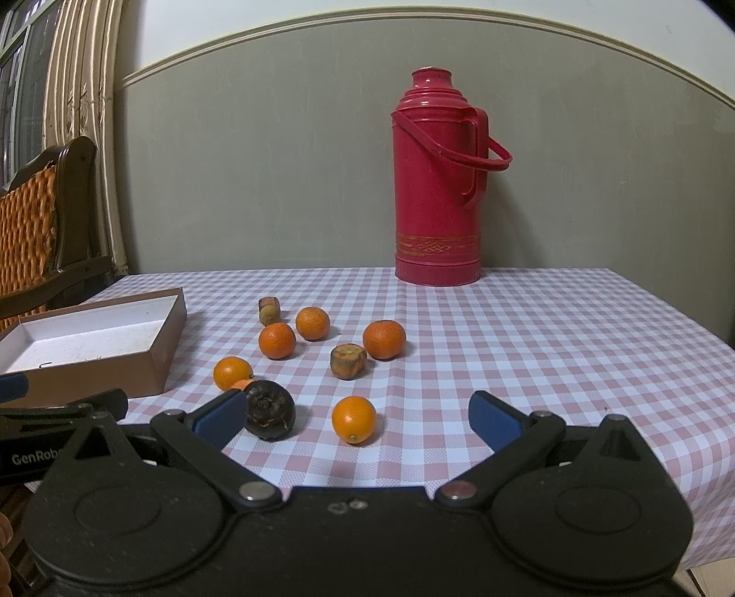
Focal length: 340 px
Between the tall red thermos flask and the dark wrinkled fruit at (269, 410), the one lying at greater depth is the tall red thermos flask.
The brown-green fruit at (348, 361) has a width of 32 millimetres.
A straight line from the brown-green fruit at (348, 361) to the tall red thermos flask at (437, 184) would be 322 millimetres long.
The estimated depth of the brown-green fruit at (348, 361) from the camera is 291 millimetres.
